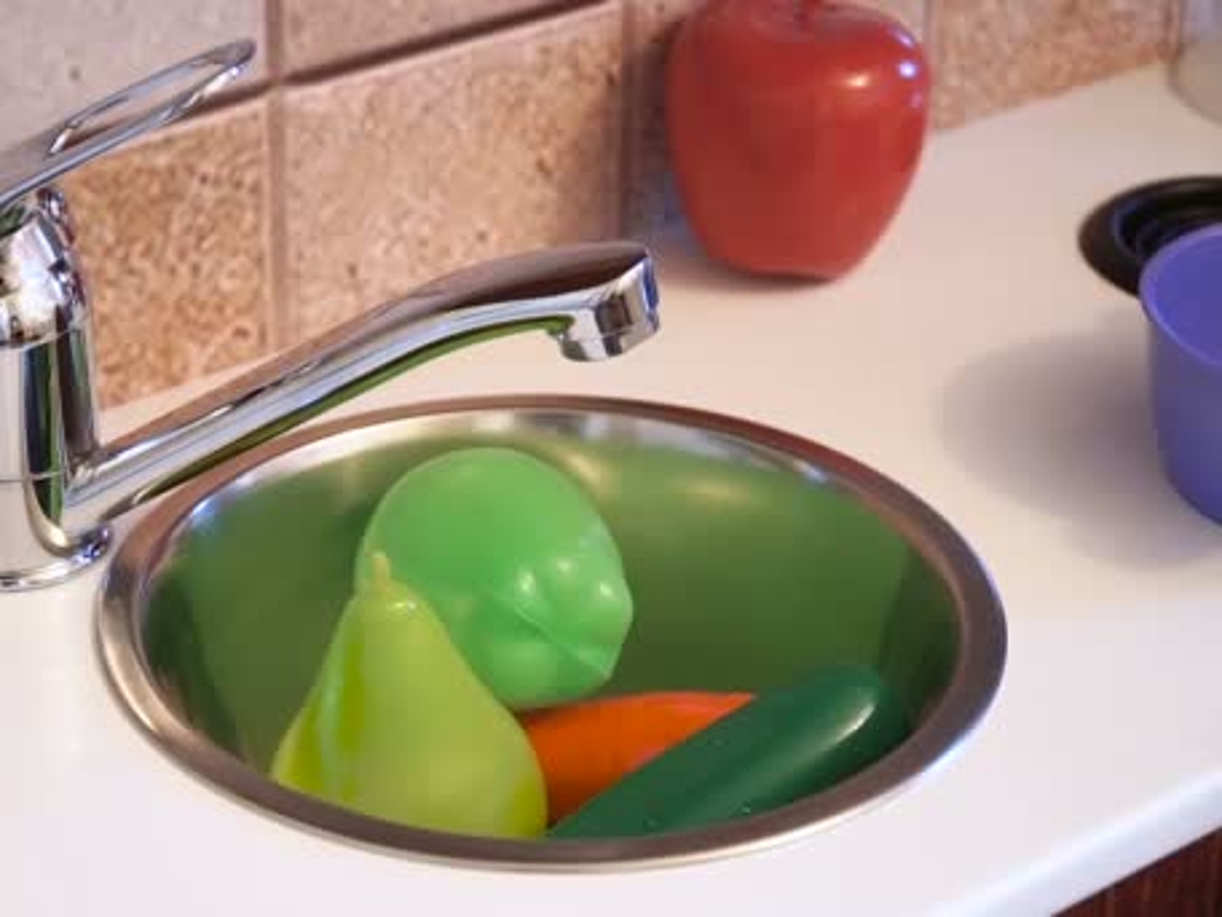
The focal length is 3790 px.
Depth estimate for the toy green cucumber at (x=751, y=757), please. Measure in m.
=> about 0.896 m
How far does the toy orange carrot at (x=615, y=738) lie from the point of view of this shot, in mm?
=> about 949 mm
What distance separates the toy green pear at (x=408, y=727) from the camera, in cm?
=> about 89.4 cm
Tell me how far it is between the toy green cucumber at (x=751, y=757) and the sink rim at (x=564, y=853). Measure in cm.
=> about 7.4 cm
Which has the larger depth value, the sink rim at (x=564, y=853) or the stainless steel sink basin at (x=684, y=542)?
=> the stainless steel sink basin
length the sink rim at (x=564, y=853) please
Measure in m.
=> about 0.211 m
